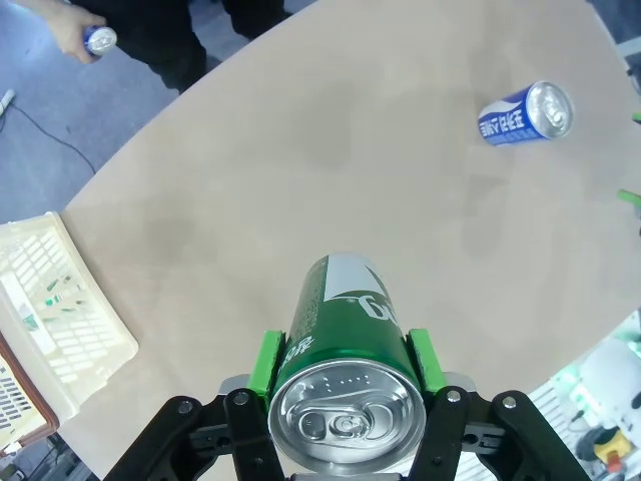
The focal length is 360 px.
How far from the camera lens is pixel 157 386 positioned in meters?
0.49

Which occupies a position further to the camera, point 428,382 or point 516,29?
point 516,29

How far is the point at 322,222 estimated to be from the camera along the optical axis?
0.42 metres

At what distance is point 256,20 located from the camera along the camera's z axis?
40.78 inches

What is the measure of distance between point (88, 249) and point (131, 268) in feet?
0.27

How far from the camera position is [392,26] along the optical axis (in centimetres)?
36.5

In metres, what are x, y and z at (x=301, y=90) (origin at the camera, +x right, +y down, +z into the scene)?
(-0.020, -0.179, 0.390)

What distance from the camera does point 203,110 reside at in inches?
15.86

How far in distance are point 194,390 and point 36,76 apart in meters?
1.77

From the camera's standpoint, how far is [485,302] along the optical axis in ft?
1.38

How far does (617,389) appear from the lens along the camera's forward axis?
44.6 centimetres

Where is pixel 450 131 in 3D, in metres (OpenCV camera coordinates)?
(0.151, -0.132, 0.385)

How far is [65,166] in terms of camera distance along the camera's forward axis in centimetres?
133.5

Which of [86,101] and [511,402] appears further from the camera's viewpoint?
[86,101]

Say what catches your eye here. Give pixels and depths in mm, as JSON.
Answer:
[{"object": "blue can", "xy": [525, 111], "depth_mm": 259}, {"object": "green can", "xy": [347, 381], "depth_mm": 103}]

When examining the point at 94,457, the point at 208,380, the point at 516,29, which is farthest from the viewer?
the point at 94,457

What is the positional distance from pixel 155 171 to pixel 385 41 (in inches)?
12.66

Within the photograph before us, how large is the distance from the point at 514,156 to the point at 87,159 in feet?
5.16
